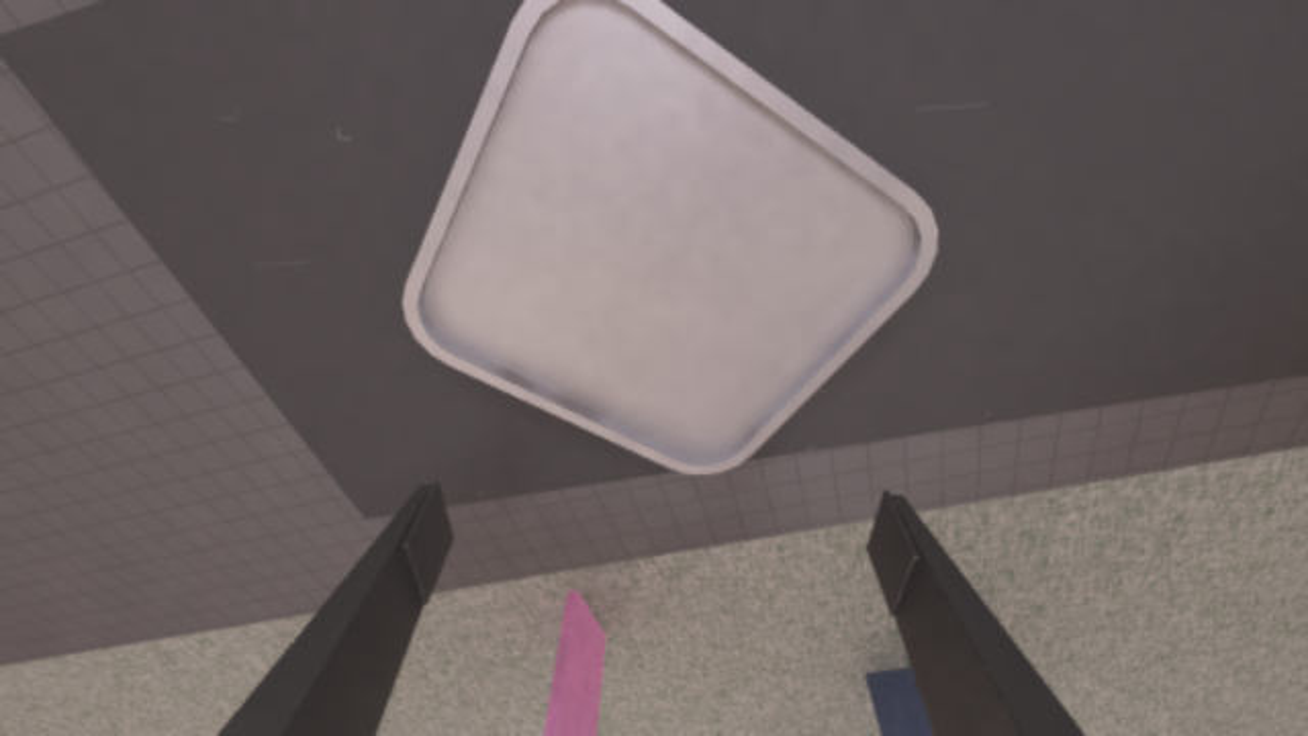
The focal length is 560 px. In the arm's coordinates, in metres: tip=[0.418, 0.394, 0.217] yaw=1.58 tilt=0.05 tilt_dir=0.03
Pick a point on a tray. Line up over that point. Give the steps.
Tray: at (657, 238)
Where the gripper would land: (663, 255)
Error right in the picture ≈ -0.003 m
Error up in the picture ≈ 0.008 m
Picture right, in the arm's axes = (cos(yaw), sin(yaw)) = (cos(1.58), sin(1.58)) = (-0.009, 1.000)
Picture up, in the arm's axes = (-sin(yaw), cos(yaw)) = (-1.000, -0.009)
Move = error right × picture right + error up × picture up = -0.003 × (-0.009, 1.000) + 0.008 × (-1.000, -0.009) = (-0.008, -0.003) m
Target = tip + move = (0.418, 0.394) + (-0.008, -0.003) = (0.410, 0.391) m
Distance to move = √((-0.008)² + (-0.003)²) = 0.009 m
Lined up to begin with (within 0.02 m)? 0.009 < 0.02, so yes
